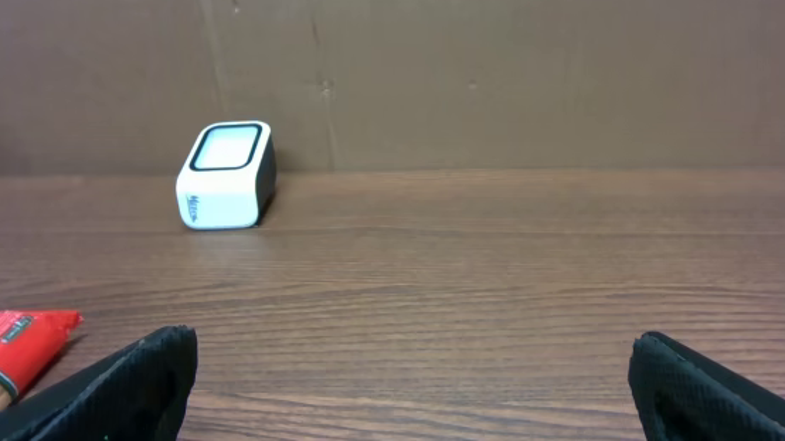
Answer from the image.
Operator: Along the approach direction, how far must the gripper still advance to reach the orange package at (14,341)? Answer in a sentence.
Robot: The along-axis distance from the fingertips to the orange package at (14,341) works out to 173 mm.
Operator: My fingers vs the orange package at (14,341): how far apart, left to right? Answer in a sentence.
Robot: The left-right offset of the orange package at (14,341) with respect to the end effector is 283 mm left.
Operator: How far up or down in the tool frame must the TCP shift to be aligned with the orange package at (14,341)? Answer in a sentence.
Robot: The up/down move of the end effector in its own frame that lines it up with the orange package at (14,341) is 164 mm down.
